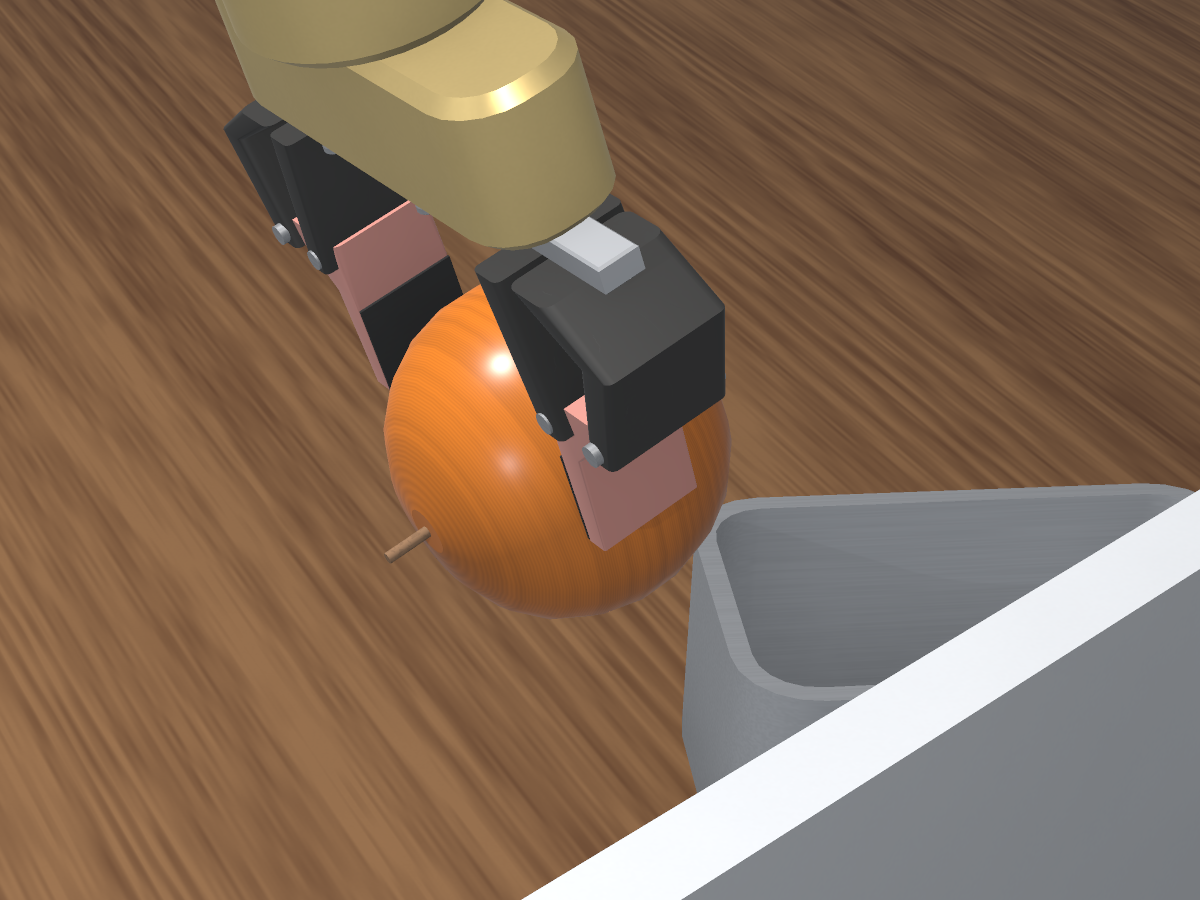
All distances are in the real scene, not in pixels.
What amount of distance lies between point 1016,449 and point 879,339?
0.272ft

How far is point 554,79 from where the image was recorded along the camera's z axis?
1.450ft

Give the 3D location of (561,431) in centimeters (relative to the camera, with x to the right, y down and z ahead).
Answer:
(-0.7, -0.3, 48.2)

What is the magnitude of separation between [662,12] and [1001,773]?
847 millimetres

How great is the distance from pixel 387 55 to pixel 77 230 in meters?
0.539

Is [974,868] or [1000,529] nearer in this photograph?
[974,868]

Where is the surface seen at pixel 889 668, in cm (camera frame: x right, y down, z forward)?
(8.1, 6.1, 73.4)

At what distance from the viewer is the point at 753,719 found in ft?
2.088

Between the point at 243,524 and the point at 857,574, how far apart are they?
7.87 inches

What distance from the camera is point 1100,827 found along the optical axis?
40.6 centimetres

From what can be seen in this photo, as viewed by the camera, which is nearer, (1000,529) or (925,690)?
(925,690)

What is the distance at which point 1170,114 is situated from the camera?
110.6 centimetres

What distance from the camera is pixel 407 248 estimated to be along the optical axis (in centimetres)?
55.1

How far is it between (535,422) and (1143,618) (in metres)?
0.158

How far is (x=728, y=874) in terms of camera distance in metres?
0.330

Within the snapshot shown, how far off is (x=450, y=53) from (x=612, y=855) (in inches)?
6.80

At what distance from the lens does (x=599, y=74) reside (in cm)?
111.9

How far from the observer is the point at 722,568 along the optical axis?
2.213 feet

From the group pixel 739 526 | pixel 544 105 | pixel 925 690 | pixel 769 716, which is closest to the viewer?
pixel 925 690

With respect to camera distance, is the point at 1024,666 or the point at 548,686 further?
the point at 548,686

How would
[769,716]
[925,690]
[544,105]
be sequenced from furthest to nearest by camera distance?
1. [769,716]
2. [544,105]
3. [925,690]

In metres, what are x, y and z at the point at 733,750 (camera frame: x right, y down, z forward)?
(0.033, 0.075, 0.648)

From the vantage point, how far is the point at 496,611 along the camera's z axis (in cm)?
76.6
